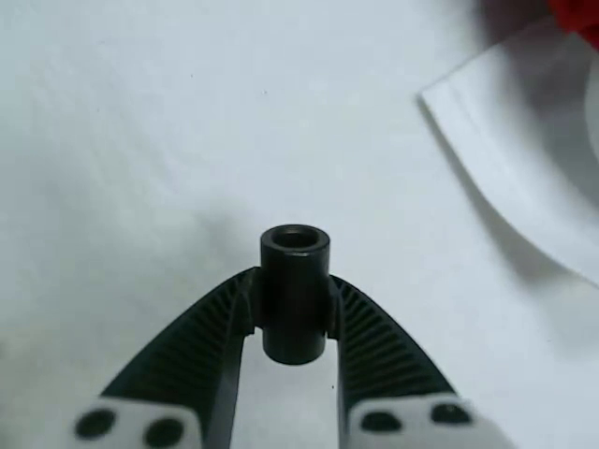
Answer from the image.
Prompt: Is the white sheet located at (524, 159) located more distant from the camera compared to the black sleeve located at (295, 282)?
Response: yes

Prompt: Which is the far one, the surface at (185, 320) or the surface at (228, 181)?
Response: the surface at (228, 181)

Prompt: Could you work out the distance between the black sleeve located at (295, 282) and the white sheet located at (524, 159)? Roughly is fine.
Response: 4 inches

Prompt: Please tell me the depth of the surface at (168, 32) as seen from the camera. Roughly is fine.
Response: 6 inches

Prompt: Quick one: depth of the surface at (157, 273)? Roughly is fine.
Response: 7 inches

